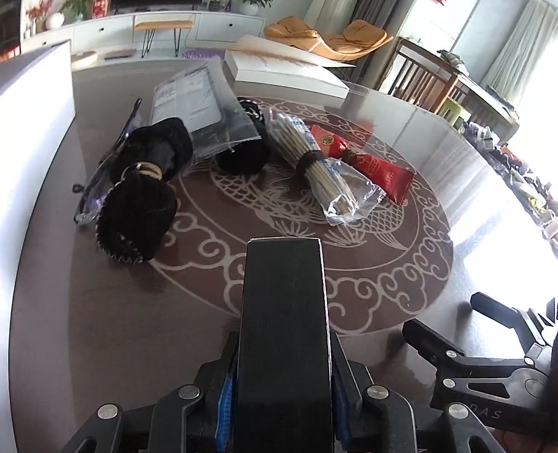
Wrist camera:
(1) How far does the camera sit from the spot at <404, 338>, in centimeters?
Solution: Looks like 17.4 centimeters.
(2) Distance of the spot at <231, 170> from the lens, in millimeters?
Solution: Roughly 236 millimeters.
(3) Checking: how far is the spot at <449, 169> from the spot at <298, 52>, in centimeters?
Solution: Best guess: 35.4 centimeters.
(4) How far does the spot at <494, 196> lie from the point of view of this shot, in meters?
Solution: I'd estimate 0.460 meters.
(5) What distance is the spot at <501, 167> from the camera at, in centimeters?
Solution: That's 74.7 centimeters.
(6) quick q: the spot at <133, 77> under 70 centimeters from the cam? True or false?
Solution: True.
